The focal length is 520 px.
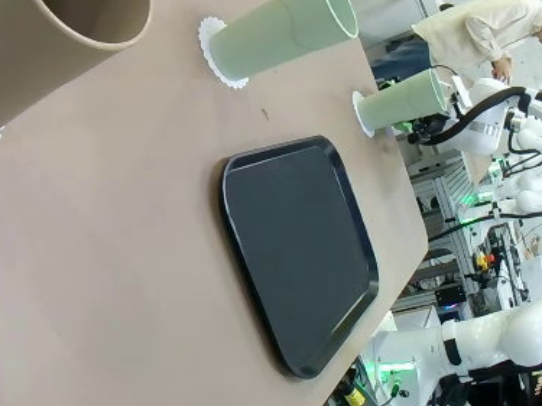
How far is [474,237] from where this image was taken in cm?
238.3

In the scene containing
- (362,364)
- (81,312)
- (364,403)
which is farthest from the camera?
(362,364)

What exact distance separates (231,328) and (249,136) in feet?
0.79

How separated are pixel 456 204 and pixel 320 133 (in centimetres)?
188.4

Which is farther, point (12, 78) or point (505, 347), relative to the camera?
point (505, 347)

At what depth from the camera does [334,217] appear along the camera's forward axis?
2.495 feet

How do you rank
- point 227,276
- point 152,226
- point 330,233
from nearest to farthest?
point 152,226 < point 227,276 < point 330,233

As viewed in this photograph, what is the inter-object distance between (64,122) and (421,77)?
72.6cm

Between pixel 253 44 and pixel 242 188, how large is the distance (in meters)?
0.16

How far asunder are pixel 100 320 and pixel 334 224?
1.461 feet

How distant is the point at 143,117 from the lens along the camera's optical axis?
1.556 feet

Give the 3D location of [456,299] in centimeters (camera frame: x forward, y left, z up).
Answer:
(247.4, -92.2, -47.7)

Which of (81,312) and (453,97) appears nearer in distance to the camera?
(81,312)

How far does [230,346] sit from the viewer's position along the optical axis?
48.2cm

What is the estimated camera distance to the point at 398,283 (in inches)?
35.88

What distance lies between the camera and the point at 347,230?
780 millimetres

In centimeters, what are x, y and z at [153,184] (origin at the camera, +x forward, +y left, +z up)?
(46.2, 10.5, 1.8)

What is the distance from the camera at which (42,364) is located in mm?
315

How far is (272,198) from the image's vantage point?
0.63m

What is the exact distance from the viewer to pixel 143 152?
46.1 cm

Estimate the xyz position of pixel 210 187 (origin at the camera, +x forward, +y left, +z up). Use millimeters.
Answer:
(533, 62, 17)

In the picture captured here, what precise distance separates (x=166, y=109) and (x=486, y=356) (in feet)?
2.67

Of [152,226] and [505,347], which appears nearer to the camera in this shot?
[152,226]
